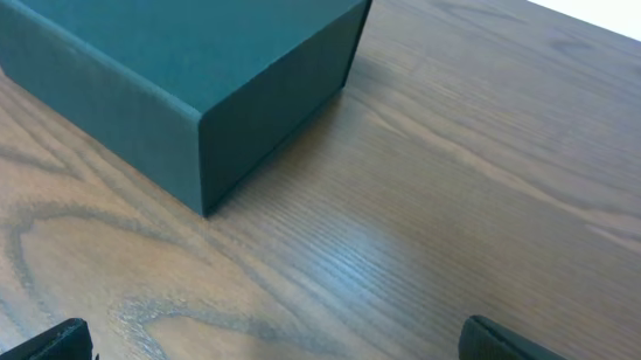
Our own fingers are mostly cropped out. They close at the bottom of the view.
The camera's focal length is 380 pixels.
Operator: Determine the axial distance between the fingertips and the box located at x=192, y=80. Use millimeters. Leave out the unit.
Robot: 120
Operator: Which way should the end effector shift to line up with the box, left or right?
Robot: left
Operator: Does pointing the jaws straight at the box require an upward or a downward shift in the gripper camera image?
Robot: up
